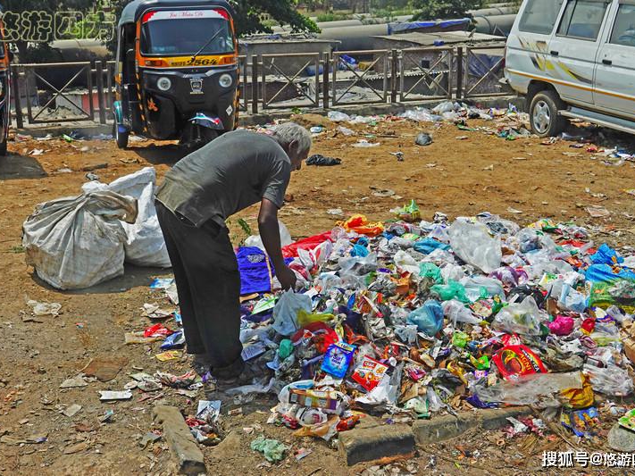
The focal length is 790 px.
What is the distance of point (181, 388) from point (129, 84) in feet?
23.5

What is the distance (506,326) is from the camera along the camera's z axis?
5002 millimetres

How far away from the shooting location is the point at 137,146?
1195 cm

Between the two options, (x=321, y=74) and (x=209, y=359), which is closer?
(x=209, y=359)

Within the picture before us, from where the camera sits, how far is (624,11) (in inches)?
406

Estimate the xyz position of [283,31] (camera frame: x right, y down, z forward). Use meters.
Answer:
(-1.09, -6.64, 25.30)

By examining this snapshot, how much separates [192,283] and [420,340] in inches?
58.6

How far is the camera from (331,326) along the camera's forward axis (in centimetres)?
490

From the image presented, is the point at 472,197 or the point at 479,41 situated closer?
the point at 472,197

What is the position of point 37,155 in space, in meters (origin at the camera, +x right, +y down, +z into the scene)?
(-4.02, -1.18, 11.28)

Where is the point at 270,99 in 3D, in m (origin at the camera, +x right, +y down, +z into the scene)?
(-0.86, -2.53, 14.36)

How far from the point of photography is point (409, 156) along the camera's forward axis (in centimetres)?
1102

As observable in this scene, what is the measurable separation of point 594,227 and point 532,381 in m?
3.59

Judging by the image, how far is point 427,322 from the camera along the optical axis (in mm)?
4971

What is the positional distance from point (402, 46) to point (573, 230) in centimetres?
1280

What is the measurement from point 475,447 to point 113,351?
92.5 inches

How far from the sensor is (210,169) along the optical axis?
4.30 m

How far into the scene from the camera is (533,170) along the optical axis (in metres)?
10.1

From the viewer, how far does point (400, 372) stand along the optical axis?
457cm

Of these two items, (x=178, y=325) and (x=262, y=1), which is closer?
(x=178, y=325)

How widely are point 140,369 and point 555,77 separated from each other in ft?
28.9

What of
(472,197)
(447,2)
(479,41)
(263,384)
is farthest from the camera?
(447,2)

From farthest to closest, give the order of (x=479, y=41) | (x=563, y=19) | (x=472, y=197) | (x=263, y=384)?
(x=479, y=41) → (x=563, y=19) → (x=472, y=197) → (x=263, y=384)
